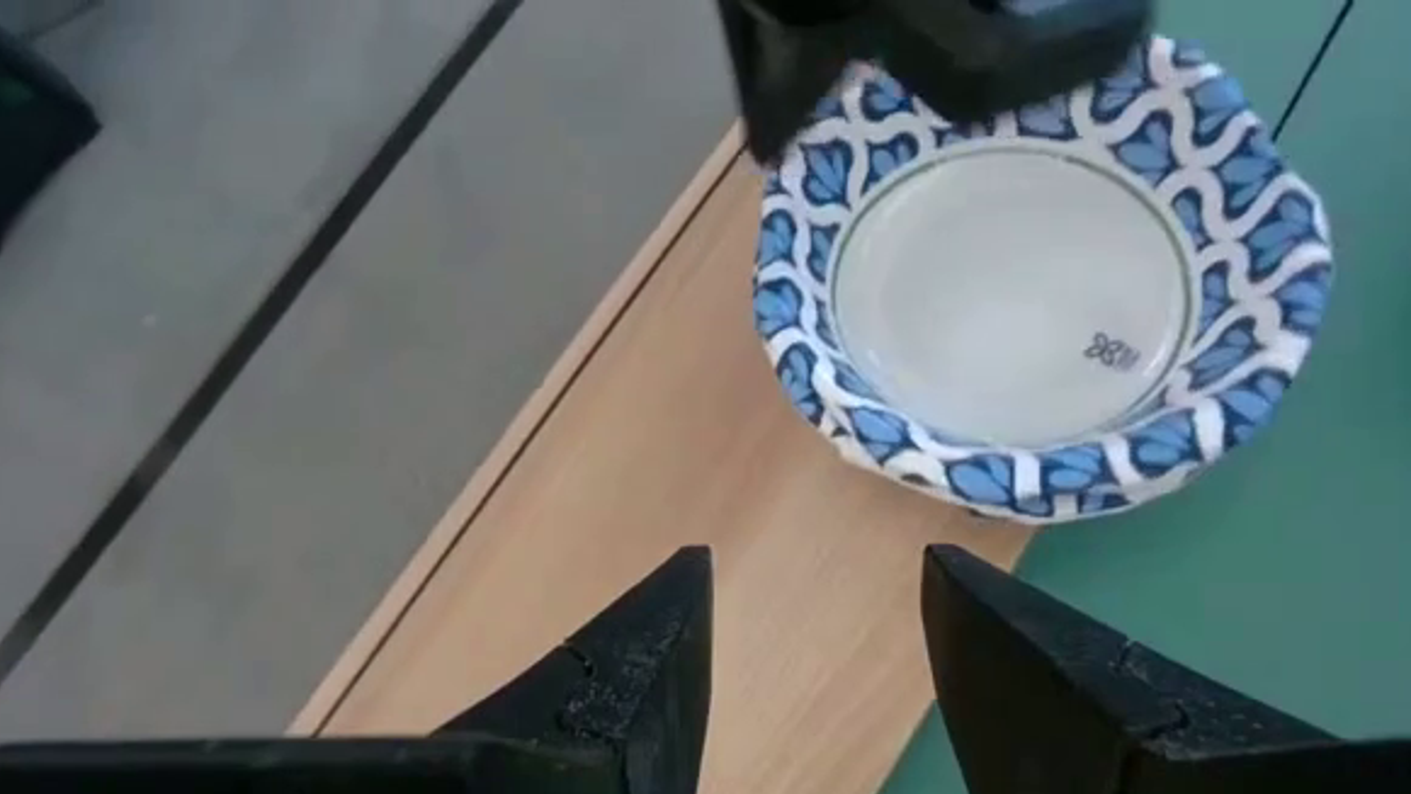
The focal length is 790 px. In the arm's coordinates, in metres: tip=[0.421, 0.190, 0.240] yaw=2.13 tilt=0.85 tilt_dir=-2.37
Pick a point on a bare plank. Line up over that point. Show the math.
Bare plank: pixel (763, 559)
Going straight down, the gripper lands at: (903, 744)
Gap right in the picture: about -0.049 m
Gap up in the picture: about 0.069 m
Picture right, in the arm's axes = (cos(yaw), sin(yaw)) = (cos(2.13), sin(2.13)) = (-0.531, 0.848)
Picture up, in the arm's axes = (-sin(yaw), cos(yaw)) = (-0.848, -0.531)
Move = gap right * picture right + gap up * picture up = -0.049 * (-0.531, 0.848) + 0.069 * (-0.848, -0.531) = (-0.032, -0.078) m
Target = tip + move = (0.421, 0.190) + (-0.032, -0.078) = (0.389, 0.112) m
Length of the move = sqrt((-0.032)^2 + (-0.078)^2) = 0.084 m
Lined up to begin with (within 0.02 m)? 0.084 >= 0.02, so no
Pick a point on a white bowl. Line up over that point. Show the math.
White bowl: pixel (1045, 278)
Going straight down, the gripper lands at: (903, 744)
Gap right in the picture: about 0.070 m
Gap up in the picture: about 0.163 m
Picture right, in the arm's axes = (cos(yaw), sin(yaw)) = (cos(2.13), sin(2.13)) = (-0.531, 0.848)
Picture up, in the arm's axes = (-sin(yaw), cos(yaw)) = (-0.848, -0.531)
Move = gap right * picture right + gap up * picture up = 0.070 * (-0.531, 0.848) + 0.163 * (-0.848, -0.531) = (-0.175, -0.027) m
Target = tip + move = (0.421, 0.190) + (-0.175, -0.027) = (0.246, 0.163) m
Length of the move = sqrt((-0.175)^2 + (-0.027)^2) = 0.177 m
Lined up to begin with (within 0.02 m)? 0.177 >= 0.02, so no
